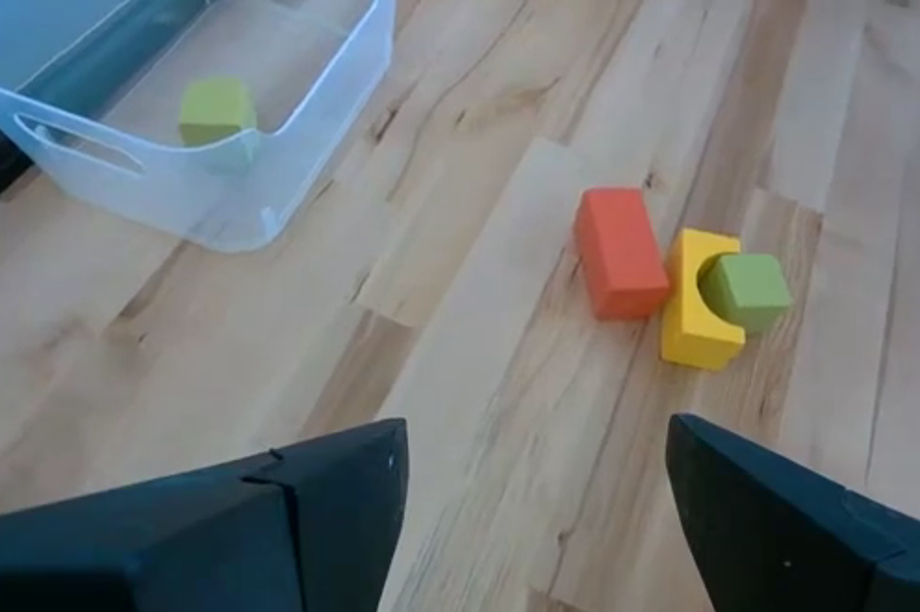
Give me the width of the red block @ (613, 229), please. (Unit: mm) No need to be exact. Roughly 36mm
I'd like the real length of the red block @ (613, 229), please. (Unit: mm) No need to be exact. Roughly 67mm
Checking: how far is the red block @ (613, 229) from my camera right now? (Unit: mm) No need to be exact. Roughly 296mm
Width of the green block @ (744, 286) please. (Unit: mm) No need to be exact. Roughly 40mm
